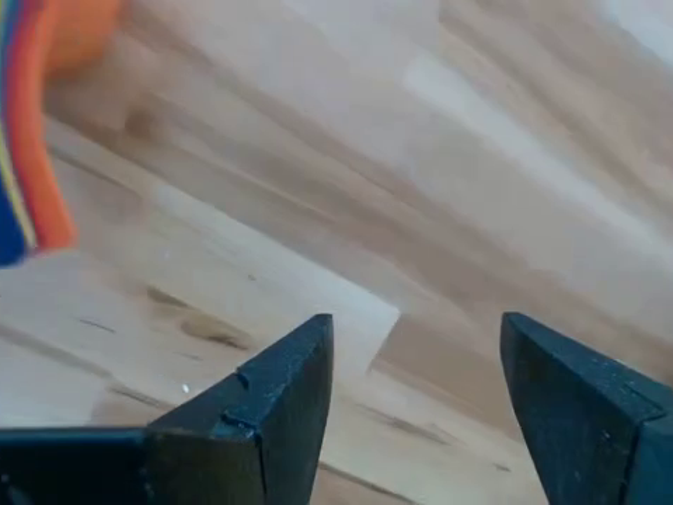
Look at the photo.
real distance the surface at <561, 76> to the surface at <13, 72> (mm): 205
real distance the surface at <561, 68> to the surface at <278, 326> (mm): 177
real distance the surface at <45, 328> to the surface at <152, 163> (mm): 87
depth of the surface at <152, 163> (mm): 198
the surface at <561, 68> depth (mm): 199
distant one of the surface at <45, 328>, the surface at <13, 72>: surface at <45, 328>
